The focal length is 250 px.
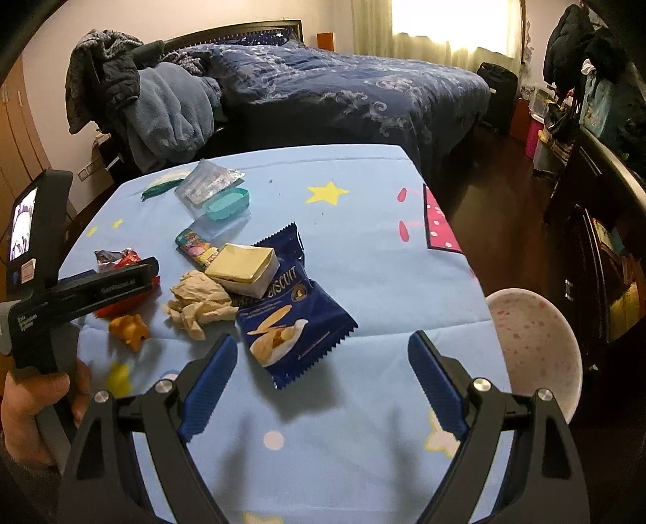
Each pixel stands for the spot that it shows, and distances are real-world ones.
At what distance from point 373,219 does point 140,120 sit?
2.259ft

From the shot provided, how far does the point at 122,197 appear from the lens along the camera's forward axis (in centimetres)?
33.7

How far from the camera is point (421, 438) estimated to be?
0.117 metres

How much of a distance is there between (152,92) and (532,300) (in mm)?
965

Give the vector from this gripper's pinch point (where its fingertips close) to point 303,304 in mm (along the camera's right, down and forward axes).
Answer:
(-14, -14, 21)

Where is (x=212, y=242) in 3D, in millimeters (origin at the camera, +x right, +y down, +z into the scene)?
(-114, -25, 234)

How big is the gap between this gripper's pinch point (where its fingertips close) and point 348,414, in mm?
55

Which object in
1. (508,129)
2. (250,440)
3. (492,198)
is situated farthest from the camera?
(508,129)

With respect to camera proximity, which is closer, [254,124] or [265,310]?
[265,310]

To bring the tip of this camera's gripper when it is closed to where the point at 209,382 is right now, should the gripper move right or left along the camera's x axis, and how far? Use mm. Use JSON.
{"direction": "left", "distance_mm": 45}

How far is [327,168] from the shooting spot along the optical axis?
31.3 centimetres

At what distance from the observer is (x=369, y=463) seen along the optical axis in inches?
4.37

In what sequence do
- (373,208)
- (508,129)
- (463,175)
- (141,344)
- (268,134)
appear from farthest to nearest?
(508,129) → (463,175) → (268,134) → (373,208) → (141,344)

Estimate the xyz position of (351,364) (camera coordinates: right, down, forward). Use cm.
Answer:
(1.8, 6.4, 15.3)

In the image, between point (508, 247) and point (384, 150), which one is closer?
point (384, 150)

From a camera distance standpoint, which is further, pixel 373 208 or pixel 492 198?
pixel 492 198

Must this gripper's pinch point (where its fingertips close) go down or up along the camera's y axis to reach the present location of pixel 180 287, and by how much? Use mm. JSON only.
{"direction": "up", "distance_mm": 22}

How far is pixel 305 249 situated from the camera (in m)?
0.220

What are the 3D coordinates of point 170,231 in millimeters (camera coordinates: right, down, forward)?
(-183, -43, 253)

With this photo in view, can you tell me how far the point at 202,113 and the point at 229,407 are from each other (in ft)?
2.587

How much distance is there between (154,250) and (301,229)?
0.564ft

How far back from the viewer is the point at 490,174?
4.130ft

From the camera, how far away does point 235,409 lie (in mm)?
135

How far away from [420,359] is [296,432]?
89 mm

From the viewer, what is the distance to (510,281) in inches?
29.94

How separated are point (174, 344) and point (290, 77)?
786 mm

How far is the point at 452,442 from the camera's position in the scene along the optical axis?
0.112 meters
